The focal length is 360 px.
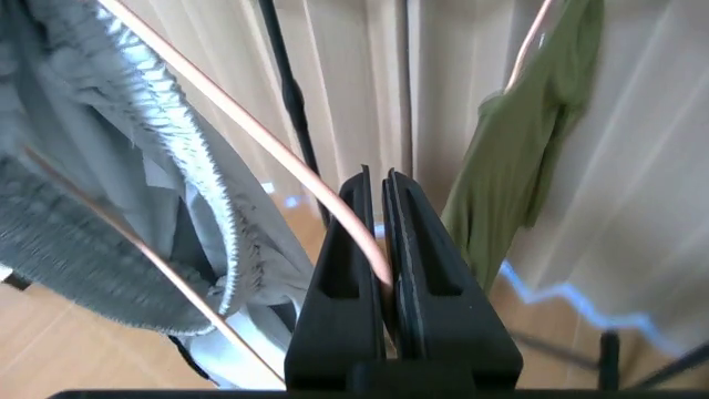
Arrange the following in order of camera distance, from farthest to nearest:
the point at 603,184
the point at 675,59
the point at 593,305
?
the point at 593,305 → the point at 603,184 → the point at 675,59

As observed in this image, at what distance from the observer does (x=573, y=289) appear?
1044 mm

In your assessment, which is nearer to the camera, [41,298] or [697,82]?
[697,82]

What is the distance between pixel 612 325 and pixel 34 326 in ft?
6.37

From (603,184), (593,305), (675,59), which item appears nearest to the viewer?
(675,59)

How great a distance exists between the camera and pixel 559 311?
1.05m

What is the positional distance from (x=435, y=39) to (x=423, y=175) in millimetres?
358

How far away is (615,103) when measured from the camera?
591mm

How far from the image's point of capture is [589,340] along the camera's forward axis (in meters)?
0.99

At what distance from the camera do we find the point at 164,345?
122.0 cm

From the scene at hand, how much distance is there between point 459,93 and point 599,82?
0.748ft

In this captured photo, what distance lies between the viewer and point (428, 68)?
0.66 meters

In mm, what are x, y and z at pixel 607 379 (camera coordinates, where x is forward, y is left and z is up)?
(913, -662, -458)

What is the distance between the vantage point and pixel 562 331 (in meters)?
1.02

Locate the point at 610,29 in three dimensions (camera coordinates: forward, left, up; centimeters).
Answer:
(50.9, -37.4, 24.6)

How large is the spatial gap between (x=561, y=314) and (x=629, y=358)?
18.3 centimetres

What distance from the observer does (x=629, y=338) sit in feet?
3.17

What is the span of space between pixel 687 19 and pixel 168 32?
3.290ft

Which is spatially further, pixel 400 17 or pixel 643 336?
pixel 643 336

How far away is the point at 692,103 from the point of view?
1.798 feet

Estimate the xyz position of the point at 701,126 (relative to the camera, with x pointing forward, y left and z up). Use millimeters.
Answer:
(569, -564, 119)

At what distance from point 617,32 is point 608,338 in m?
0.83

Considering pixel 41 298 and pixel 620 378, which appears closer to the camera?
pixel 620 378
